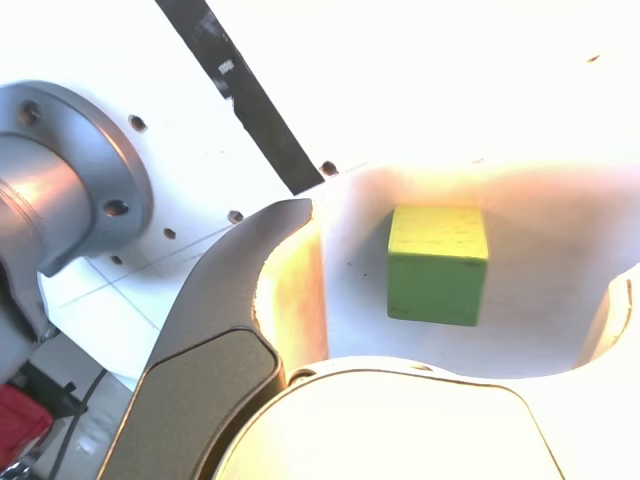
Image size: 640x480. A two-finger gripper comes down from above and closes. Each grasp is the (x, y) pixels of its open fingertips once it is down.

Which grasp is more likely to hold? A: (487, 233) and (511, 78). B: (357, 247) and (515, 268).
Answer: B

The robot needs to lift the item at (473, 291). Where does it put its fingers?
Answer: [[370, 245], [503, 253]]

